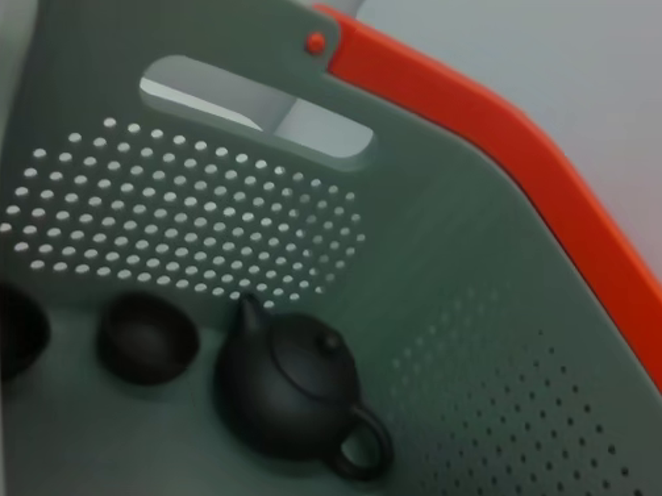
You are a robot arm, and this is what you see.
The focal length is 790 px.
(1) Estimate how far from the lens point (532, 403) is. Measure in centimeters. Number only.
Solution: 35.3
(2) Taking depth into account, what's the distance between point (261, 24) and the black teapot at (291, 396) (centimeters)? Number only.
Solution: 16.5
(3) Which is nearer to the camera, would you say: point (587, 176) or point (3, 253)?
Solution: point (3, 253)
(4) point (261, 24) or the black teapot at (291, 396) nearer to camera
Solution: point (261, 24)
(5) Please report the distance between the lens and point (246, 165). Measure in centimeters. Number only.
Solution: 34.3
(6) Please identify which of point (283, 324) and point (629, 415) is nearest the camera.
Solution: point (629, 415)
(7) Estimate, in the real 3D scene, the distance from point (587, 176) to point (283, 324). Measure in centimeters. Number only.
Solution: 16.9
